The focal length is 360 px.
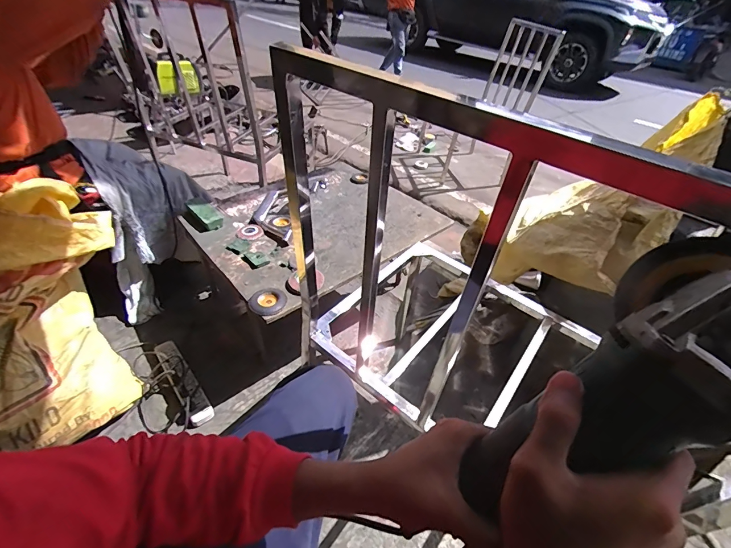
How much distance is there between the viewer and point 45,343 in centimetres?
91.3

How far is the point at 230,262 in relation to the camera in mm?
1050

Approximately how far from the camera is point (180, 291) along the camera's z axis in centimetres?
145.9

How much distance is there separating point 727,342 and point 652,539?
0.108 metres

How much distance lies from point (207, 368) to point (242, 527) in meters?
0.993

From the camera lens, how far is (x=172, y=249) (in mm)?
1397

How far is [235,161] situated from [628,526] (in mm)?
2452

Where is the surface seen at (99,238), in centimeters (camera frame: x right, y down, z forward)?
(-72.5, -9.9, 96.7)

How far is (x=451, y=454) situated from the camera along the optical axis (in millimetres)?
273

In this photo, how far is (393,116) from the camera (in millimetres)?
366

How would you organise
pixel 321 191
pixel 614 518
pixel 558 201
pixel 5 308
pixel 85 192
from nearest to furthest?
pixel 614 518
pixel 5 308
pixel 85 192
pixel 558 201
pixel 321 191

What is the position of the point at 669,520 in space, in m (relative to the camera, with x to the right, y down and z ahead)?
(0.154, 0.124, 0.184)

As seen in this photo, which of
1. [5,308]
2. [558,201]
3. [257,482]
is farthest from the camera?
[558,201]

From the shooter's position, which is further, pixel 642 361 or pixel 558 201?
pixel 558 201

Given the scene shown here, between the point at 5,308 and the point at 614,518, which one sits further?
the point at 5,308

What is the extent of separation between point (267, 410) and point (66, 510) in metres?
0.315

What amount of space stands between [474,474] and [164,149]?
2710mm

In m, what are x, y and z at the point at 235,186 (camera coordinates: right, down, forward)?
(-0.816, -0.554, 2.229)

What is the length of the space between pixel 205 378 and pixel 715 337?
4.092 ft

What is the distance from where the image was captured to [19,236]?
819mm

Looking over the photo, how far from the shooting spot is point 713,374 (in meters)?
0.176

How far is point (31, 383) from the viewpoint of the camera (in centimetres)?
85.2

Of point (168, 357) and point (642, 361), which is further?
point (168, 357)
